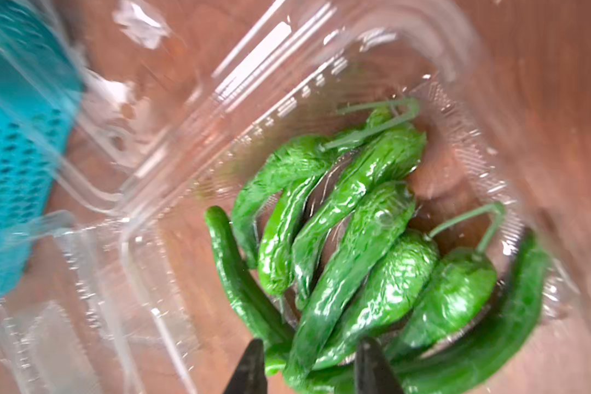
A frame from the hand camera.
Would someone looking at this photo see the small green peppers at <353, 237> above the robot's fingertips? yes
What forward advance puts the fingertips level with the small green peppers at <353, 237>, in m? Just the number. 0.049
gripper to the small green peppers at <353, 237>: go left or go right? right
